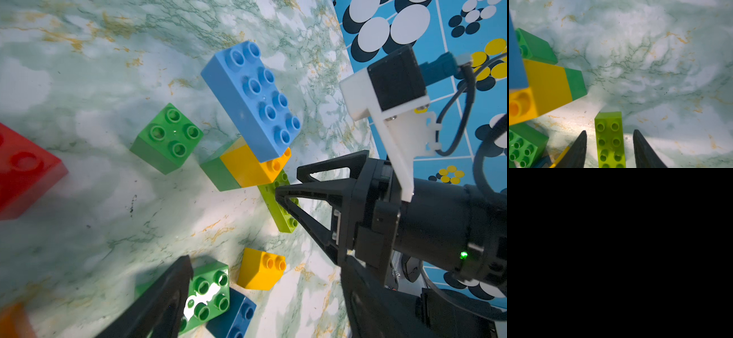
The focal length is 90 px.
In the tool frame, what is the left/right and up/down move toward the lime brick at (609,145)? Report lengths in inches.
Shift 0.1 in right and 0.1 in down.
